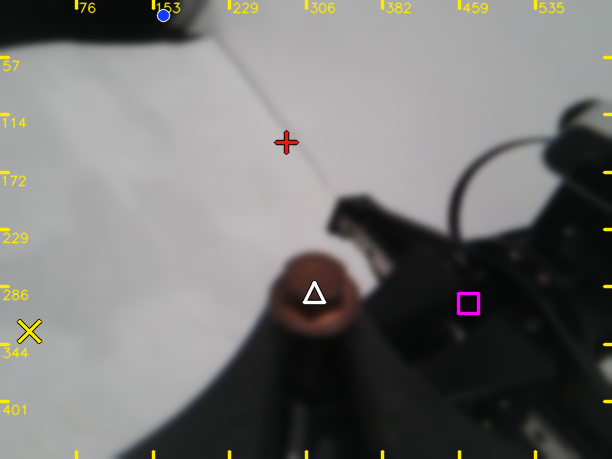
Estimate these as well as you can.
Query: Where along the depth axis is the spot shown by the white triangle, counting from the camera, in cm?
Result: 9.2 cm
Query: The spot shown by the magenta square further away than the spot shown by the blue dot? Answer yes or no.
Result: no
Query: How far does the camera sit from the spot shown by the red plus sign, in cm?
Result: 72.7 cm
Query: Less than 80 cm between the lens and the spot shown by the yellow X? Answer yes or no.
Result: yes
